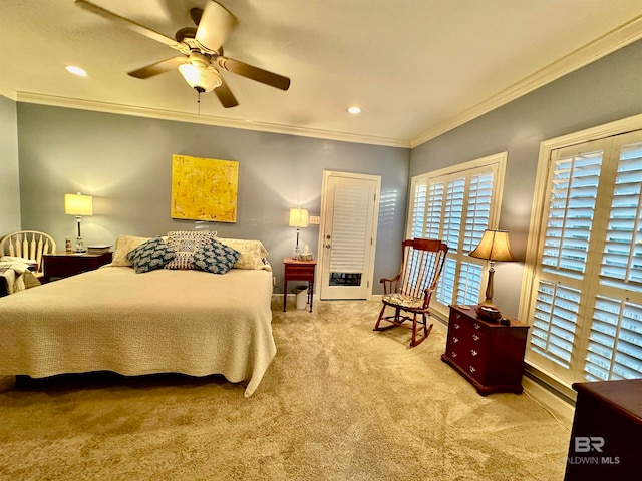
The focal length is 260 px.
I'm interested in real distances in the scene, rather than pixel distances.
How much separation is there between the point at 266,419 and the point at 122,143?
3.69m

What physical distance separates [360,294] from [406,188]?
5.93 ft

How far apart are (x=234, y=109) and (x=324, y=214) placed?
5.88 ft

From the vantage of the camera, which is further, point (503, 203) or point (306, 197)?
point (306, 197)

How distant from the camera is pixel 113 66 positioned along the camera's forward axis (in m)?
2.39

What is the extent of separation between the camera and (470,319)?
209 cm

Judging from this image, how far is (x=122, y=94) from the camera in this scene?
2.97 meters

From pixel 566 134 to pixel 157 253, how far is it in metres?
3.65

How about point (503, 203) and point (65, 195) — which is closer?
point (503, 203)

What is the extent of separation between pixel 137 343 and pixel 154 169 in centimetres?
261

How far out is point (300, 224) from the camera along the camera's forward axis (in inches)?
139

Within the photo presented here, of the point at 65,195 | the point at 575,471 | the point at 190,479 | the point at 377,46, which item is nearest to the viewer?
the point at 575,471

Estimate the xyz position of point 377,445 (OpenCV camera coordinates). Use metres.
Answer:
(0.31, 1.13, 1.44)

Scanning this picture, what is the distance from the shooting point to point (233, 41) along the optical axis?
1.94m

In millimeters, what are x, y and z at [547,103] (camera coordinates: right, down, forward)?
(1788, -1082, 2062)

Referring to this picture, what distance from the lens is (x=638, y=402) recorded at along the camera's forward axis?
85cm

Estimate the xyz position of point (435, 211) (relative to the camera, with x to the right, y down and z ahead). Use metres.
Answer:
(1.49, -0.37, 3.38)

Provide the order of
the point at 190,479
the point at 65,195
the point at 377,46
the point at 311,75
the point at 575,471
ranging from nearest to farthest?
the point at 575,471 < the point at 190,479 < the point at 377,46 < the point at 311,75 < the point at 65,195

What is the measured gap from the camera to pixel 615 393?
2.95 feet

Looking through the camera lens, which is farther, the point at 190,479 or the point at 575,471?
the point at 190,479

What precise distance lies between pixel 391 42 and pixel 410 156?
240cm

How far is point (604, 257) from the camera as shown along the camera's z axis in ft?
5.32

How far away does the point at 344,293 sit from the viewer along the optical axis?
13.3ft
